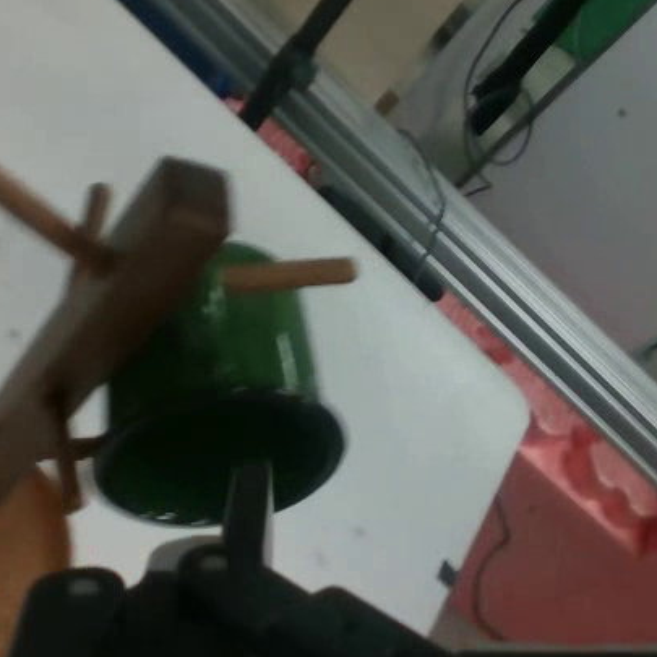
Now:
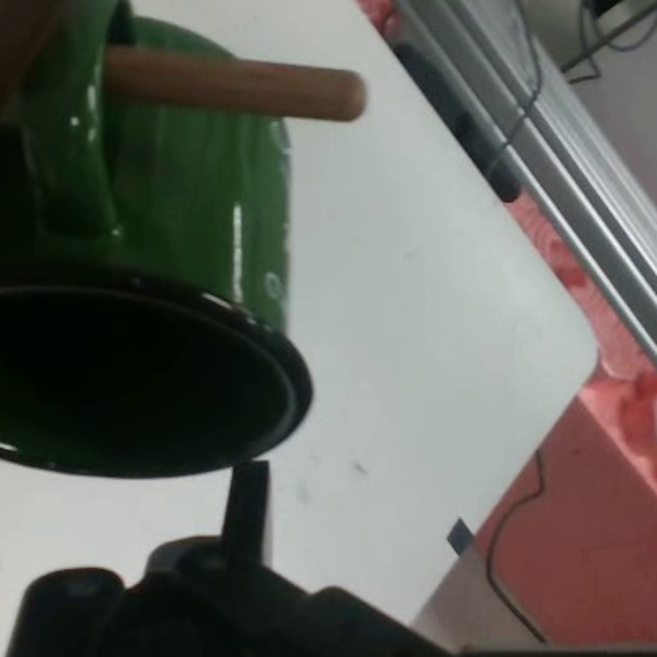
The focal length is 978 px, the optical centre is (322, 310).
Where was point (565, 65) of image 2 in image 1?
[459, 181]
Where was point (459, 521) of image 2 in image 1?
[445, 562]
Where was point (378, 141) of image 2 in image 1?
hidden
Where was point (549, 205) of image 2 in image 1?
[469, 298]
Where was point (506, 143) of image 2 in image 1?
[426, 254]
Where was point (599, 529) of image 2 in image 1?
[567, 574]
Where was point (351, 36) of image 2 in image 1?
[291, 192]
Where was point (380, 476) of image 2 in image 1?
[377, 535]
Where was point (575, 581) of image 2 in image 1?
[556, 628]
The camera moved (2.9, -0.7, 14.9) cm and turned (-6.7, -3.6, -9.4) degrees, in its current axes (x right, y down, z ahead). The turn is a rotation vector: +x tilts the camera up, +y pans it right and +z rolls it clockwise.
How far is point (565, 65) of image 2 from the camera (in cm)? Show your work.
In image 1: (459, 181)
Lens distortion: small
With the camera's turn undone = (459, 181) rotated by (6.7, 3.6, 9.4) degrees = (555, 91)
Disparity in y = 91 − 65 = 26 px
Pixels from centre = 91 − 310 = -219 px
Depth = (focal length × move down − pixels from centre × move ahead) ÷ disparity = (978 × (-0.7) − (-219) × 14.9) ÷ 26 = (-684.6 − (-3263.1)) ÷ 26 = 2578.5 ÷ 26 = 99.2 cm
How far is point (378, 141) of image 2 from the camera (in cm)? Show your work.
In image 1: hidden, so can't triangulate
Estimated depth ≈ 62.6 cm
